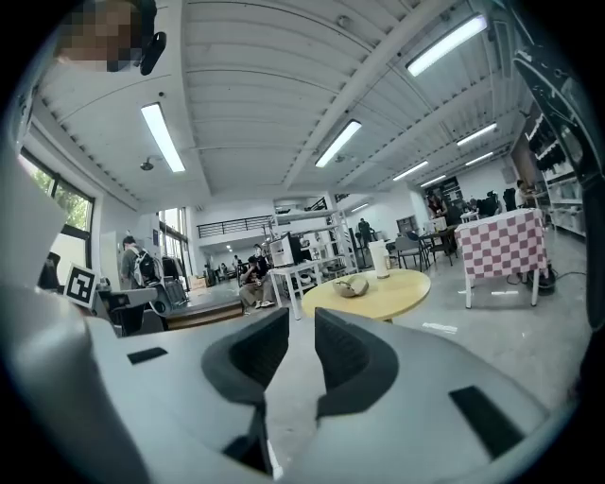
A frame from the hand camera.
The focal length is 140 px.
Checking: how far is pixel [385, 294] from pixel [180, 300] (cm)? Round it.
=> 464 cm
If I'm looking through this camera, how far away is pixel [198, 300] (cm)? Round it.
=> 328 cm
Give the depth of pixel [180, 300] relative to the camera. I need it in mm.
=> 3000 mm
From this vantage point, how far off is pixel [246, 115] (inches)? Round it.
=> 59 in
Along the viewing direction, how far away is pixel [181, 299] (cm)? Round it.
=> 307 cm
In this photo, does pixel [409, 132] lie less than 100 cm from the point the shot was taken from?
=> no
